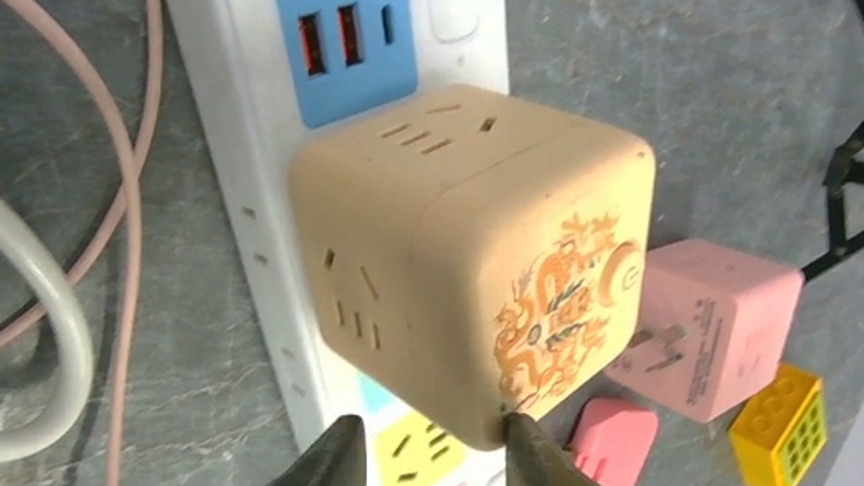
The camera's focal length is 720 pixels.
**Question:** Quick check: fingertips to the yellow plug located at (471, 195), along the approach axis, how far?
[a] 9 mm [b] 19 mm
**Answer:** b

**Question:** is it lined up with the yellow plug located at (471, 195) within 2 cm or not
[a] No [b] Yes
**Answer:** a

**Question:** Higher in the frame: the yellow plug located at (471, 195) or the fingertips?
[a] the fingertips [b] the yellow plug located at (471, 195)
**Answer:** b

